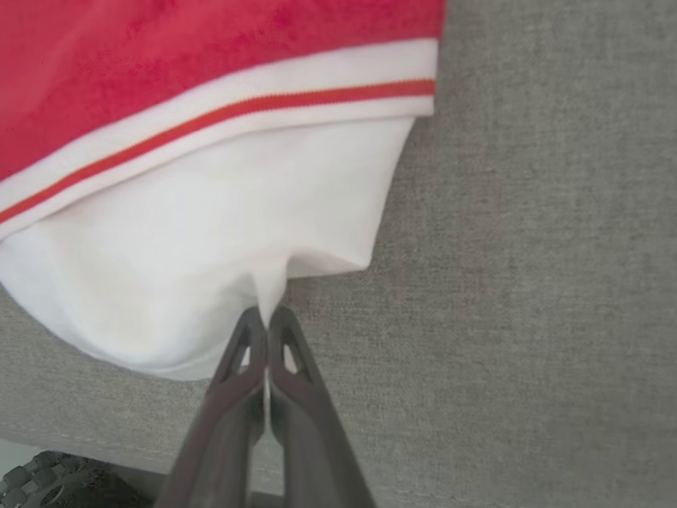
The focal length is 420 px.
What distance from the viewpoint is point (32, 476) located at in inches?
14.71

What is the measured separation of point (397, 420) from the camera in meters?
0.126

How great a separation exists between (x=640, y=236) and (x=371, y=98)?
7.2 centimetres

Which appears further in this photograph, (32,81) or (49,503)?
(49,503)

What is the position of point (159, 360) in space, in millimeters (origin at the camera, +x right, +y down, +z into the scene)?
(-54, 32, 121)

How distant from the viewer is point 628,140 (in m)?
0.107

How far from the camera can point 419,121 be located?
0.374 ft

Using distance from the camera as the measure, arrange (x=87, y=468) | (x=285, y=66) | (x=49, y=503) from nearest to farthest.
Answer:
(x=285, y=66) < (x=49, y=503) < (x=87, y=468)

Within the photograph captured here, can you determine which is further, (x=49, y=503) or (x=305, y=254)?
(x=49, y=503)

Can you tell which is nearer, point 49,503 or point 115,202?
point 115,202

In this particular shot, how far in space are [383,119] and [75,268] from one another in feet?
0.331

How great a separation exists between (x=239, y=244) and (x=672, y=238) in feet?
0.347

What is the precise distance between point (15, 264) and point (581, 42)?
0.563 feet

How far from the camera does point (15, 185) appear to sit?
121 mm

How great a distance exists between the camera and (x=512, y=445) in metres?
0.123

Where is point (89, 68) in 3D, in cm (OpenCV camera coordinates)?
(-7.2, -5.4, 11.4)

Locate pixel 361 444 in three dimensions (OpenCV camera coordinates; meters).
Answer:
(0.007, 0.059, 0.130)

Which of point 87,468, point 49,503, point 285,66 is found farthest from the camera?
point 87,468

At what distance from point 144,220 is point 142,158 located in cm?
1.8

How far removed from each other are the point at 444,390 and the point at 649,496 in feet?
0.206

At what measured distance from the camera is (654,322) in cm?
11.1

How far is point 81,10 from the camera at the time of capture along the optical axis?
12.0cm

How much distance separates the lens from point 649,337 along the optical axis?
0.365 ft
